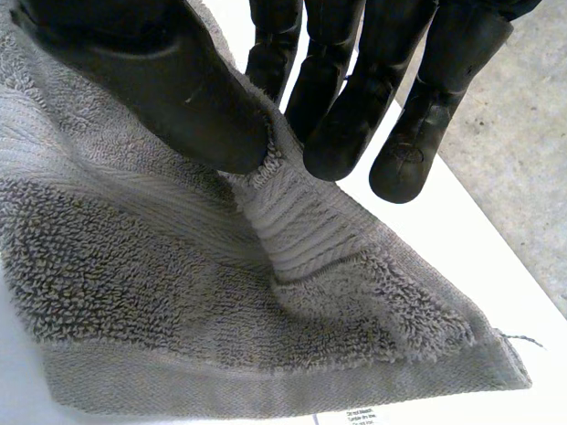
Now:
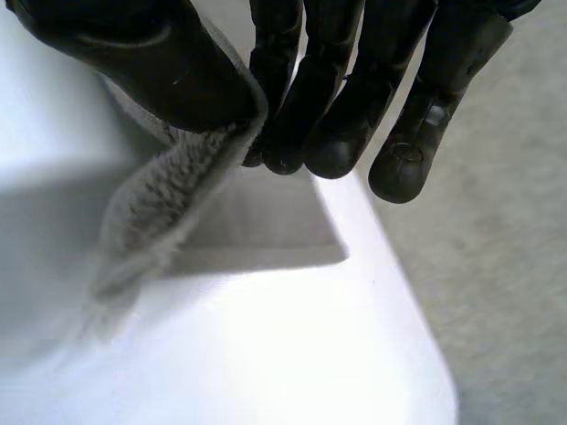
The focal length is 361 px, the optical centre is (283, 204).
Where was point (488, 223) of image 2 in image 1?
out of view
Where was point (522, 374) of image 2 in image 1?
out of view
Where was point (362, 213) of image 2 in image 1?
[464, 206]
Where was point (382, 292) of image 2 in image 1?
[508, 290]
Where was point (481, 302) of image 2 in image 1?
out of view
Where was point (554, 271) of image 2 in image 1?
out of view
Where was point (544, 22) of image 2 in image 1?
out of view
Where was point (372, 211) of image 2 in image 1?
[474, 202]
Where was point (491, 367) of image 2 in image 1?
out of view
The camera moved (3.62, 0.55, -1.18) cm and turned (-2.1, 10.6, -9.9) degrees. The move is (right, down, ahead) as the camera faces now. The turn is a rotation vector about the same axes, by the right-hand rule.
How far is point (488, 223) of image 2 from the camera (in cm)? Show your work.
In image 1: out of view, so can't triangulate
Depth ≈ 55.8 cm
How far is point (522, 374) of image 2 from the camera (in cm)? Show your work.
In image 1: out of view, so can't triangulate
Depth ≈ 57.2 cm
